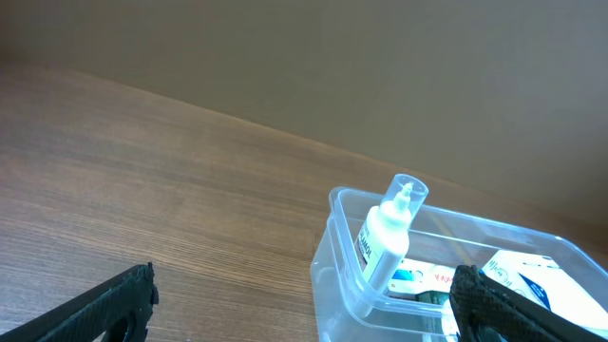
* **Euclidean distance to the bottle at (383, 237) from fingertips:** 16.7 cm
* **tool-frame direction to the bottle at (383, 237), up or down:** down
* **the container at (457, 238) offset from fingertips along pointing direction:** 21.4 cm
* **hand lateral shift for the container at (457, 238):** right 17.7 cm
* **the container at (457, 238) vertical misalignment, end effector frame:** down 15.3 cm
